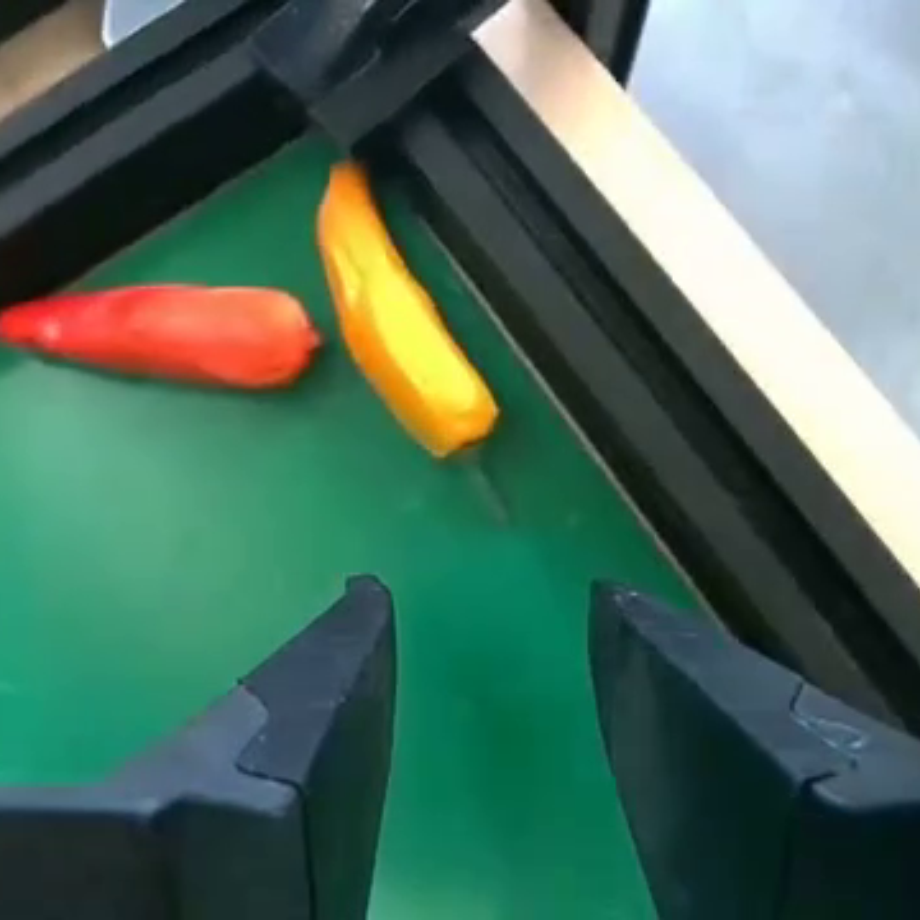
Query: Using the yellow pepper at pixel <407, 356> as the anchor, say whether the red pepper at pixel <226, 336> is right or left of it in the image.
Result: left
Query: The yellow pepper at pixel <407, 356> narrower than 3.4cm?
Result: yes
